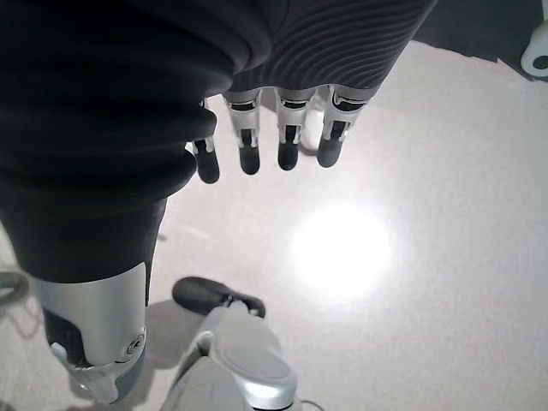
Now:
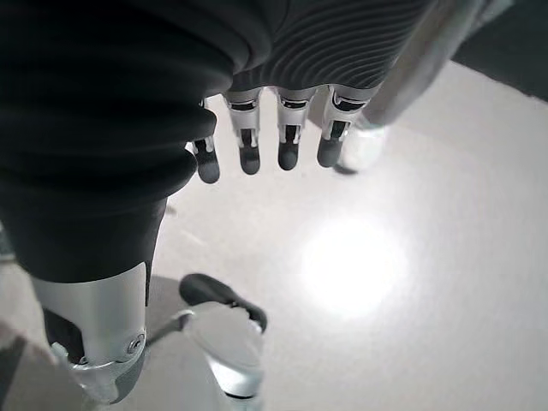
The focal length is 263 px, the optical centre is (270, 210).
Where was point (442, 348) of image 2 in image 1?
[433, 299]
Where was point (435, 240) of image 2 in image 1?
[406, 200]
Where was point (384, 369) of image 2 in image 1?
[384, 330]
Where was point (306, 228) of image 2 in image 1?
[286, 212]
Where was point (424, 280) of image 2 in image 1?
[404, 239]
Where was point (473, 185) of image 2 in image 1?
[431, 143]
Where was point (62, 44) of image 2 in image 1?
on the gripper
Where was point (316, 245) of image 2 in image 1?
[298, 227]
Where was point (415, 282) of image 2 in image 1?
[396, 242]
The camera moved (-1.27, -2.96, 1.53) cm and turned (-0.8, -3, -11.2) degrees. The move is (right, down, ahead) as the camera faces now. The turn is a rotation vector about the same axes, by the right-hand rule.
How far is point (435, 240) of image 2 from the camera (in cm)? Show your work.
Match in image 1: (406, 200)
Lens distortion: small
With the camera's turn undone = (406, 200) rotated by (0.8, 3, 11.2) degrees = (424, 225)
Shift in y = 225 − 240 = -15 px
Pixels from centre = 225 − 210 = 15 px
Depth = (focal length × move down − pixels from centre × move ahead) / shift = (263 × (-2.96) − 15 × 1.53) / (-15) = (-778.48 − 22.95) / (-15) = -801.43 / (-15) = 53.4 cm
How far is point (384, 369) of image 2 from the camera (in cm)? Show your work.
Match in image 1: (384, 330)
Lens distortion: small
With the camera's turn undone = (384, 330) rotated by (0.8, 3, 11.2) degrees = (374, 350)
Shift in y = 350 − 369 = -19 px
Pixels from centre = 350 − 210 = 140 px
Depth = (focal length × move down − pixels from centre × move ahead) / shift = (263 × (-2.96) − 140 × 1.53) / (-19) = (-778.48 − 214.2) / (-19) = -992.68 / (-19) = 52.2 cm
